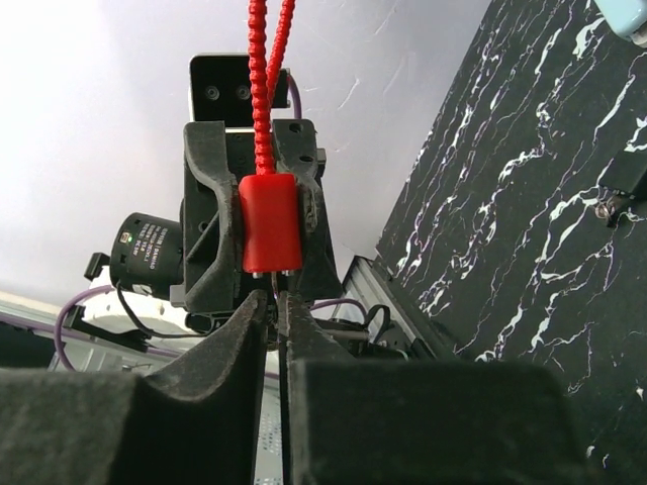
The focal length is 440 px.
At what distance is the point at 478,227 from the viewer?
0.537 metres

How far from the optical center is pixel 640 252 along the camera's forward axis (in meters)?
0.341

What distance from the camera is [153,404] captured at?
40 mm

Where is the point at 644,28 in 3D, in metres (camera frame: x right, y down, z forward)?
(0.269, -0.180, 0.386)

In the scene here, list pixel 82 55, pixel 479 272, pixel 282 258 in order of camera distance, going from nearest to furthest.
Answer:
pixel 282 258 → pixel 479 272 → pixel 82 55

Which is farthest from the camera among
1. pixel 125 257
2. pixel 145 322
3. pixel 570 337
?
pixel 145 322

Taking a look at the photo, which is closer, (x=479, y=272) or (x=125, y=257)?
(x=125, y=257)

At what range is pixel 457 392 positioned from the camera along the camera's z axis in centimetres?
3.3

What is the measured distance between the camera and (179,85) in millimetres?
692

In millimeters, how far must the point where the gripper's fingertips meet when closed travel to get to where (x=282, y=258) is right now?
20

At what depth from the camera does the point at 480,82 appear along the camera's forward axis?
64.3 cm

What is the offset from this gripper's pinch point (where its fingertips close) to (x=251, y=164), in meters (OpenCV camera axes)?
(-0.021, -0.061, 0.085)

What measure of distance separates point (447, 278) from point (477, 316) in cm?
8.5

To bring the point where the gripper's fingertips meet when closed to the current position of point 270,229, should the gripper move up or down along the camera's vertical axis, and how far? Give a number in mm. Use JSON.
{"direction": "up", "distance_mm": 23}

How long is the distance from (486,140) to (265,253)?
1.695 feet

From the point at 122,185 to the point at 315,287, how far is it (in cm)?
65.2

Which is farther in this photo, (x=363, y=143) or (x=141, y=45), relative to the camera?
(x=363, y=143)

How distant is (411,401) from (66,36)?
0.796 meters

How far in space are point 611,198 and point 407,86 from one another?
1.505ft

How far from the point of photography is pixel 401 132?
2.564 ft

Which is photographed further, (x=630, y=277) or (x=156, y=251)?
(x=630, y=277)

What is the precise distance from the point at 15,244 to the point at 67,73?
308 millimetres

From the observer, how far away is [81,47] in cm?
64.9

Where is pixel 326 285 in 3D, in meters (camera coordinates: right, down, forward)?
(0.001, 0.018, 0.183)

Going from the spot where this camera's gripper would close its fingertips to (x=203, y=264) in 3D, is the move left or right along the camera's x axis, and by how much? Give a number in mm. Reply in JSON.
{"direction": "left", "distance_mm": 36}

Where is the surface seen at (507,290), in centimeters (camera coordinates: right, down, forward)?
(18.6, 4.9, 45.5)

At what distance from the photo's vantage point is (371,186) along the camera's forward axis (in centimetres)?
80.4
